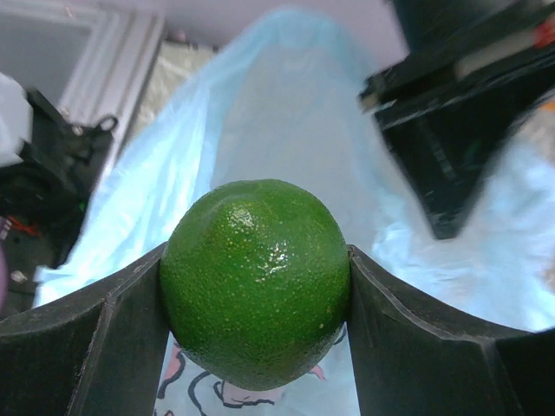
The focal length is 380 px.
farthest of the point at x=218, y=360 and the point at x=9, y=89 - the point at x=9, y=89
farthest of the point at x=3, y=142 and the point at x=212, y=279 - the point at x=3, y=142
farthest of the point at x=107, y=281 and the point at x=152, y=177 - the point at x=152, y=177
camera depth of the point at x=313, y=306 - 0.11m
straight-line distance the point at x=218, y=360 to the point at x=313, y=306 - 0.03m
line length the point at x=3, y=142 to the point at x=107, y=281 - 0.23m
